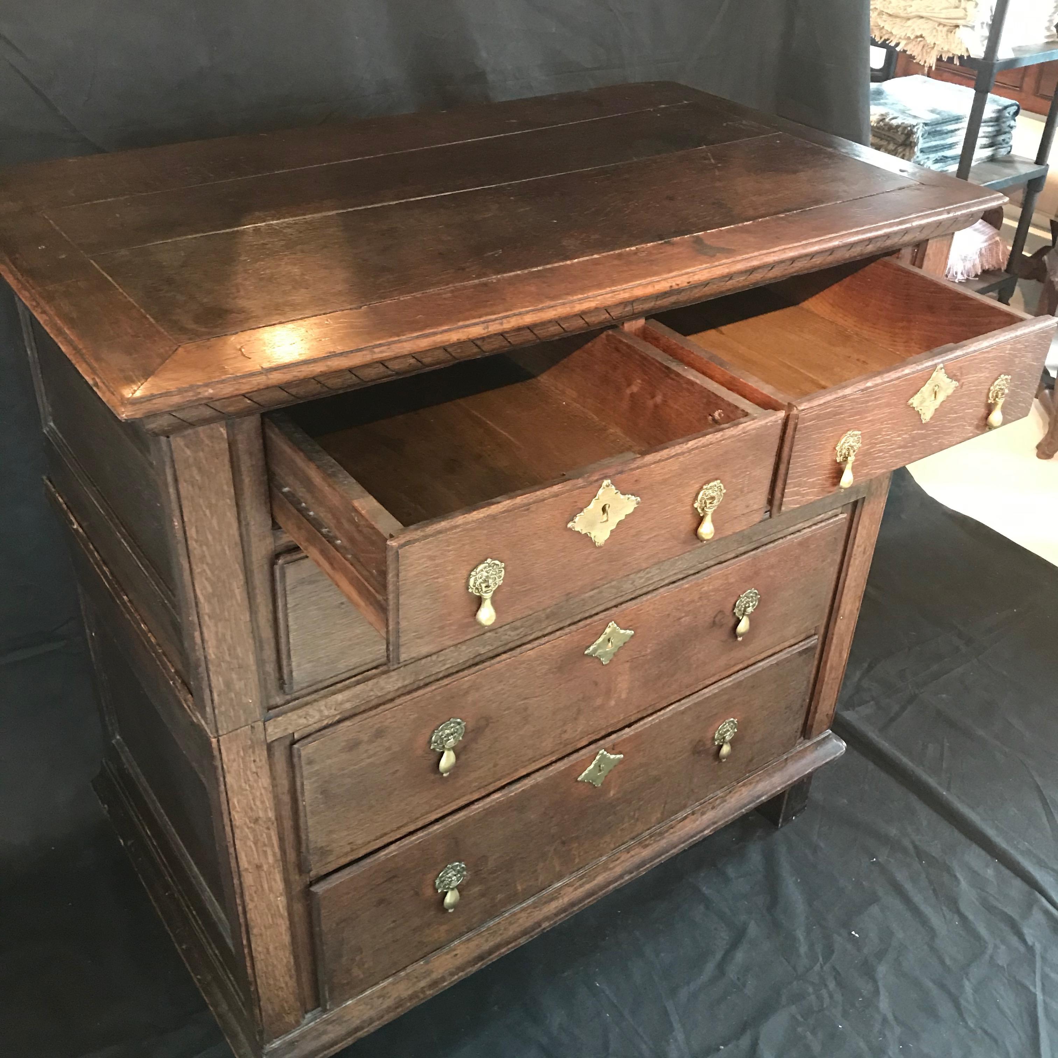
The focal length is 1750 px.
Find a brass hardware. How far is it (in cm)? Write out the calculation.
Pixel: (604, 513)
Opposite edges: (582, 532), (623, 493)
Size in pixels = sqrt((623 - 582)**2 + (532 - 493)**2) = 57 px
Actual size ~ 5.6 cm
Depth = focal length * actual size / size in pixels = 1750 * 5.6 / 57 = 171.9 cm
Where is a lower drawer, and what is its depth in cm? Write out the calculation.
Pixel: (552, 696)
Opposite edges: (303, 819), (840, 557)
Size in pixels = sqrt((840 - 303)**2 + (819 - 557)**2) = 598 px
Actual size ~ 69.7 cm
Depth = focal length * actual size / size in pixels = 1750 * 69.7 / 598 = 204.0 cm
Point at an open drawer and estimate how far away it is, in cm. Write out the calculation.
Pixel: (515, 482)
Opposite edges: (278, 521), (778, 432)
Size in pixels = sqrt((778 - 278)**2 + (521 - 432)**2) = 508 px
Actual size ~ 52.2 cm
Depth = focal length * actual size / size in pixels = 1750 * 52.2 / 508 = 179.8 cm
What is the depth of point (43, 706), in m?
2.465
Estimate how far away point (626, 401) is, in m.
1.926
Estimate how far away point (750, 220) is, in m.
1.951
